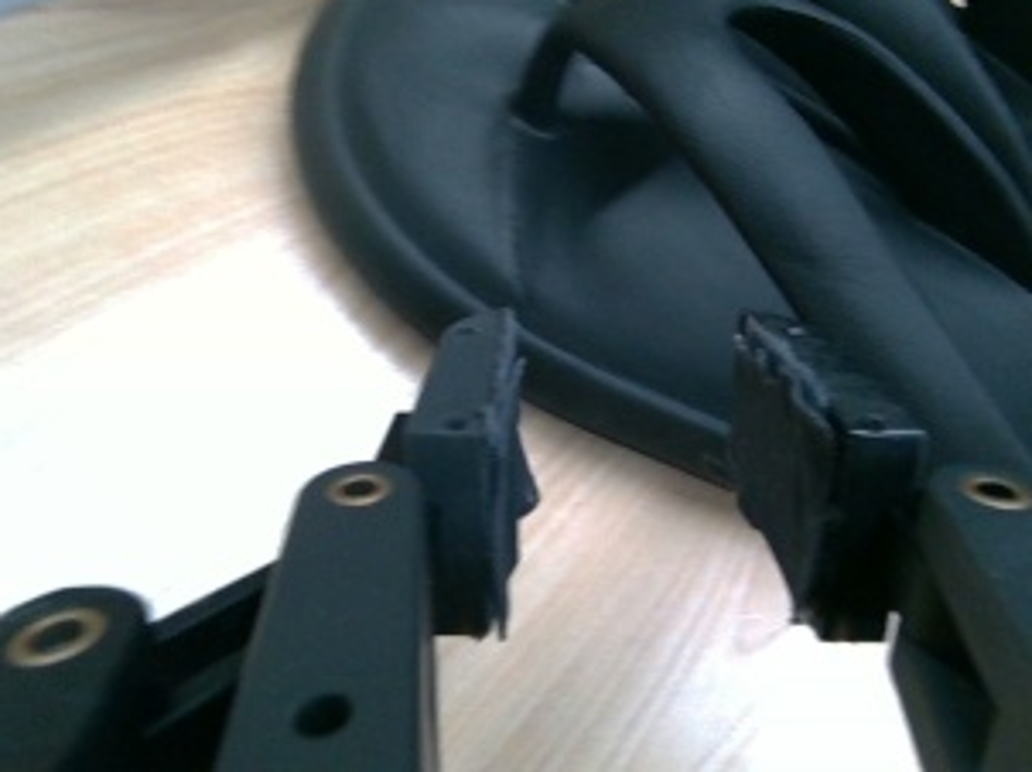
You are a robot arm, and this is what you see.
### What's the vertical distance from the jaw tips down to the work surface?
6.2 cm

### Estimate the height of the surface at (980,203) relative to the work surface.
3.8 cm

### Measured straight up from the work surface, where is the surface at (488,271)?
1.6 cm

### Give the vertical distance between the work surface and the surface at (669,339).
1.7 cm

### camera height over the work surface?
15.7 cm

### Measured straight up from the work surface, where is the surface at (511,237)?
1.7 cm

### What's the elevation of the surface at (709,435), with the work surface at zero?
1.6 cm

